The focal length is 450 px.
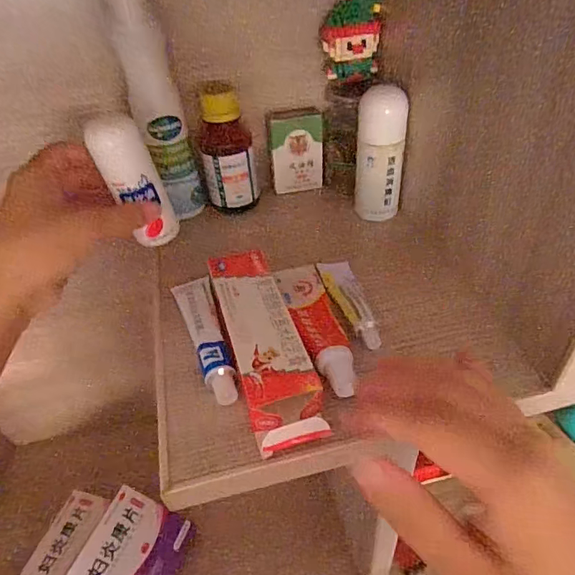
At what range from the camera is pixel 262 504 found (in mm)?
514

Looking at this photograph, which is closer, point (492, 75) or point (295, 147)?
point (492, 75)

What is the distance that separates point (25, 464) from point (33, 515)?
65 mm

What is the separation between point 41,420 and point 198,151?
392mm

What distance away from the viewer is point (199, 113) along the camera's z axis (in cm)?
38.0

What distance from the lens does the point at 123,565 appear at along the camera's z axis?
434 millimetres

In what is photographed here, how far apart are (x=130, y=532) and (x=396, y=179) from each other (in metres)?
0.431

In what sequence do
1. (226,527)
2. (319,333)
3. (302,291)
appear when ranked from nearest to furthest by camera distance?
(319,333)
(302,291)
(226,527)

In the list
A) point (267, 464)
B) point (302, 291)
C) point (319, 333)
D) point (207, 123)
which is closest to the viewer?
point (267, 464)

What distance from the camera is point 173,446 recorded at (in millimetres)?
238

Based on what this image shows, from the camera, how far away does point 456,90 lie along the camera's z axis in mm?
355

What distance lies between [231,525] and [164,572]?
8.2 centimetres

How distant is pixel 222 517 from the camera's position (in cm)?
49.7

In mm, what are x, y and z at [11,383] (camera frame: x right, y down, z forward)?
(-320, 112, 524)

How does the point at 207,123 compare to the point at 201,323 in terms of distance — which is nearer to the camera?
the point at 201,323

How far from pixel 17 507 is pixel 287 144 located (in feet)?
1.706

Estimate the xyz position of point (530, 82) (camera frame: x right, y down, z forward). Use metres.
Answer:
(0.166, -0.139, 0.313)

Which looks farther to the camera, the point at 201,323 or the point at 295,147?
the point at 295,147

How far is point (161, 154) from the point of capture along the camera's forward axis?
1.245 feet

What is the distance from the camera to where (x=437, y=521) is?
16.6 centimetres

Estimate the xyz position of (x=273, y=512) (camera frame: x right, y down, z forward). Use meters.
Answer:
(-0.017, 0.264, 0.513)

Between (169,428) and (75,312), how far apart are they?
1.262ft

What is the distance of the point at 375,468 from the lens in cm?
17.8
